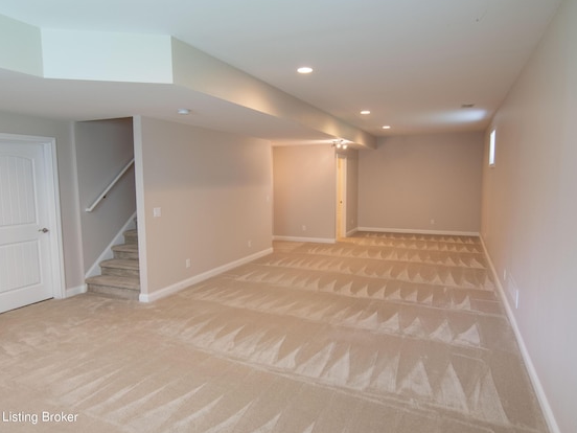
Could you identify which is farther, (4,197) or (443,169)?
(443,169)

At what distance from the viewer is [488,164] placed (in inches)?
279

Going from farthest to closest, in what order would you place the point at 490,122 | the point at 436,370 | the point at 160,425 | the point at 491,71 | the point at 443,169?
the point at 443,169 → the point at 490,122 → the point at 491,71 → the point at 436,370 → the point at 160,425

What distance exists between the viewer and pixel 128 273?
5216mm

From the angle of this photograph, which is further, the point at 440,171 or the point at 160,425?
the point at 440,171

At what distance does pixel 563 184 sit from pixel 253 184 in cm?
539

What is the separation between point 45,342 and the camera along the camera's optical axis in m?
3.60

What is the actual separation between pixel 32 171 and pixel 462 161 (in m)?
8.88

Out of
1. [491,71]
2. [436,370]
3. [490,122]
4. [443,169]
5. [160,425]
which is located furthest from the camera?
[443,169]

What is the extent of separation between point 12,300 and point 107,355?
6.74ft

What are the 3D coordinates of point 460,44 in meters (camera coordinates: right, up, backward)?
(1.42, 1.42, -3.07)

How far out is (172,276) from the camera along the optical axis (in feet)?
16.7

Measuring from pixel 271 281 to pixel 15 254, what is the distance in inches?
126

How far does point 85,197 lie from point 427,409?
4819mm

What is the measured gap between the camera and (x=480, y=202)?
921 cm

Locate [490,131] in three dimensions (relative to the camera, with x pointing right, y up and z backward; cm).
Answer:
(388, 163, -711)

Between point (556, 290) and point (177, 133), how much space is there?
4505 millimetres

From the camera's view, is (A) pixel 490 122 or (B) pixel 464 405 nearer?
(B) pixel 464 405

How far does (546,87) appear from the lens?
2.71 meters

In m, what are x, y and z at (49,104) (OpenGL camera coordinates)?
(-2.36, 1.11, -3.75)

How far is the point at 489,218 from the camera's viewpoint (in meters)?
6.57

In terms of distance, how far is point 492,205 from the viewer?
19.8 ft

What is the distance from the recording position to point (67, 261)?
5.02 metres
